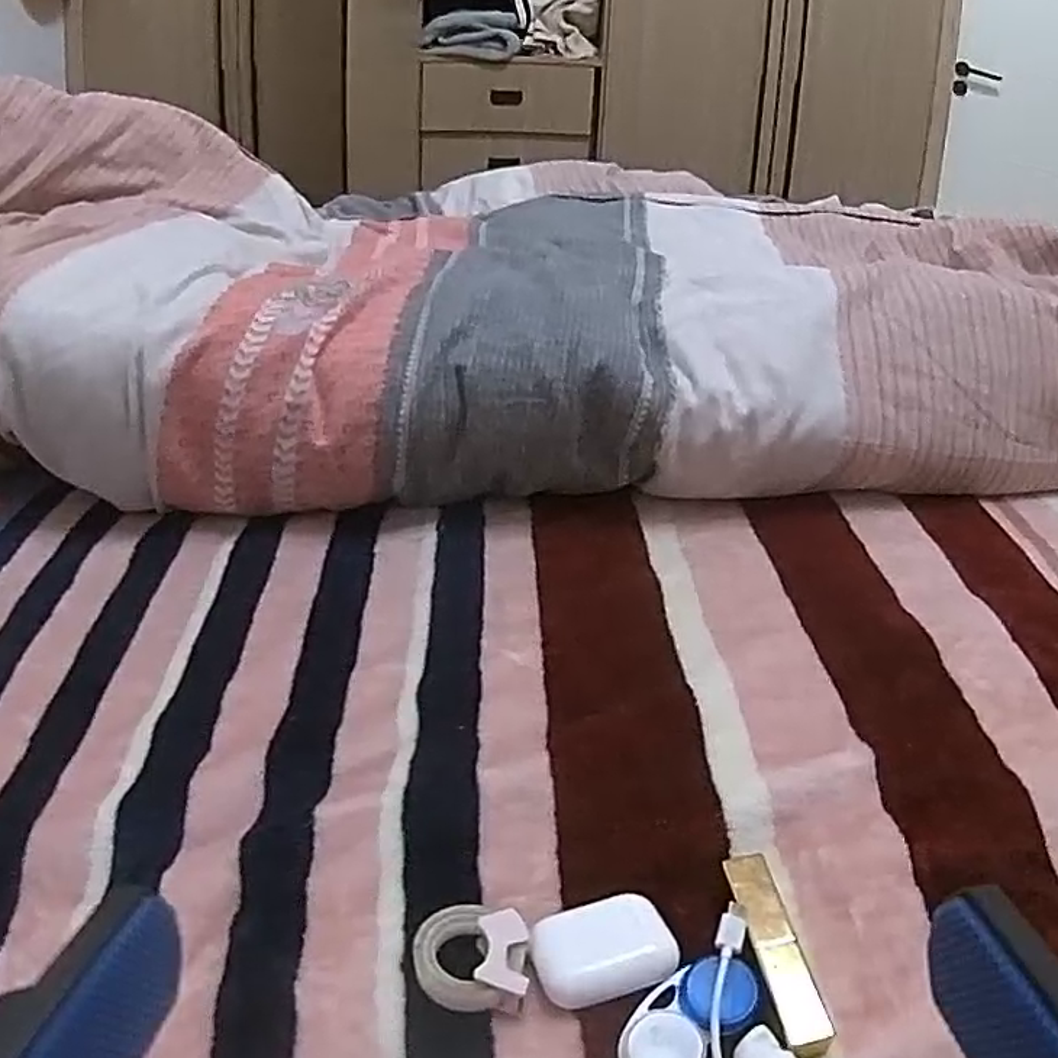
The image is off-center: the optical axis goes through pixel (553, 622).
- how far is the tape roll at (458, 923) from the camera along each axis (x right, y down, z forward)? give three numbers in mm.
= [-38, 111, 329]
